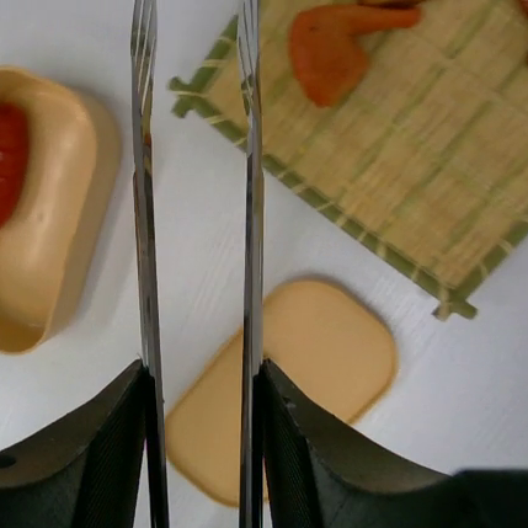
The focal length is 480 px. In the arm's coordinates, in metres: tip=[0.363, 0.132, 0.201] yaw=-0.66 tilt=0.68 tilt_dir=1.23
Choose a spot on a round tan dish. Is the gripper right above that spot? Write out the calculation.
Round tan dish: at (332, 347)
Where the gripper would land: (272, 269)
Offset right in the image ~ 0.043 m
Offset up in the image ~ -0.050 m
Image right, in the arm's axes = (cos(yaw), sin(yaw)) = (cos(-0.66), sin(-0.66)) = (0.790, -0.613)
Image up, in the arm's axes = (-sin(yaw), cos(yaw)) = (0.613, 0.790)
Move = offset right * image right + offset up * image up = 0.043 * (0.790, -0.613) + (-0.050) * (0.613, 0.790) = (0.003, -0.066) m
Goal = tip + move = (0.363, 0.132) + (0.003, -0.066) = (0.366, 0.066) m
Length of the move = sqrt(0.003**2 + (-0.066)**2) = 0.066 m
Lined up (within 0.02 m)? 0.066 >= 0.02, so no
